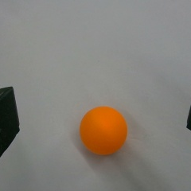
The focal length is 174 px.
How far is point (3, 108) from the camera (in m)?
0.08
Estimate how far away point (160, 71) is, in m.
0.20
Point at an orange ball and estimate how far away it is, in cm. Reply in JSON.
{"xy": [103, 130], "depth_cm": 13.2}
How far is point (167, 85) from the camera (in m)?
0.19
